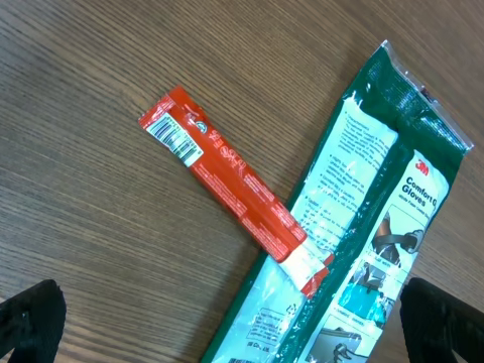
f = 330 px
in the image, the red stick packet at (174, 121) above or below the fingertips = above
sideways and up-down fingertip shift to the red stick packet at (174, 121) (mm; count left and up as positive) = (35, 19)
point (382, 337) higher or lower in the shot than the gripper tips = lower
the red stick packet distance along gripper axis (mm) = 118
